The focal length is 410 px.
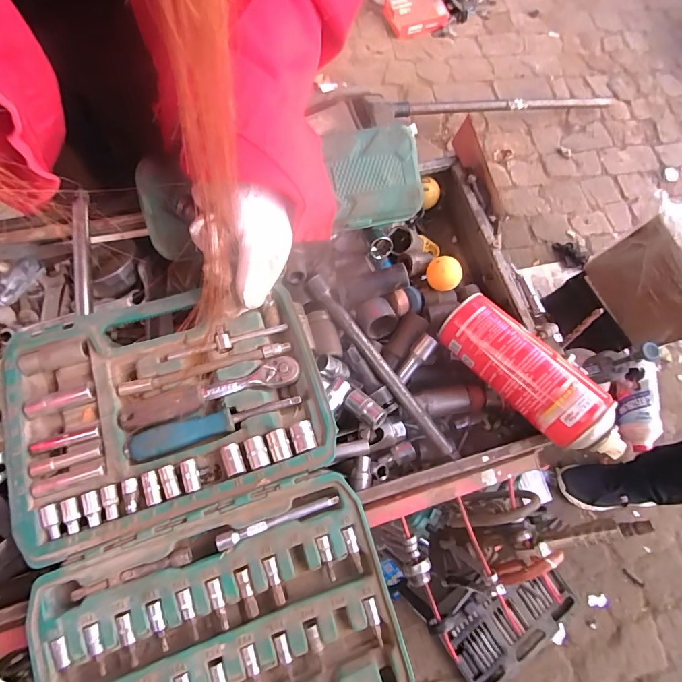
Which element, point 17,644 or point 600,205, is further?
point 600,205

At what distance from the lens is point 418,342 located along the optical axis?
444 mm

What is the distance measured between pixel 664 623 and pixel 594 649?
20.3 cm

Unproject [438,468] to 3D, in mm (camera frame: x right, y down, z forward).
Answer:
(91, 119, 386)

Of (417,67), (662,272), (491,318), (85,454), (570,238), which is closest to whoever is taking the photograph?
(85,454)

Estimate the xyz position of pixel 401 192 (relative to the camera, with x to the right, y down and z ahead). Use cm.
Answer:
(6.6, -16.1, 44.9)

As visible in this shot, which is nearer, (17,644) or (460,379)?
(17,644)

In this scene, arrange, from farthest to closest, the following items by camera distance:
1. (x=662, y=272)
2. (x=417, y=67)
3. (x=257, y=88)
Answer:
(x=417, y=67), (x=662, y=272), (x=257, y=88)

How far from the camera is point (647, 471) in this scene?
1028mm

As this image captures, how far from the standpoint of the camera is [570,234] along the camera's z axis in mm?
1402

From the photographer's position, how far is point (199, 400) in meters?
0.351

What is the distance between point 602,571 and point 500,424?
0.916 meters

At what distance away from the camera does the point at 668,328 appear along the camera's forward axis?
969 millimetres

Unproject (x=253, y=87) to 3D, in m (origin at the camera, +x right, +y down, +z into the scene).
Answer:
(-0.063, -0.182, 0.297)

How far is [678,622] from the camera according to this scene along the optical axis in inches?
40.49

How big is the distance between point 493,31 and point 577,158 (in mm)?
651

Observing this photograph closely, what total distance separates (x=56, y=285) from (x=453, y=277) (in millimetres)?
436

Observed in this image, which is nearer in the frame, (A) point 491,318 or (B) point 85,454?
(B) point 85,454

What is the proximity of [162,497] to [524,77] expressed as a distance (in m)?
1.889

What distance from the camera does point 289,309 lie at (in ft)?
1.309

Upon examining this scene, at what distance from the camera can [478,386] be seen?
1.469 ft

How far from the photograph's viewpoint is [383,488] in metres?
0.373

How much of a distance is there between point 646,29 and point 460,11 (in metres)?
0.825
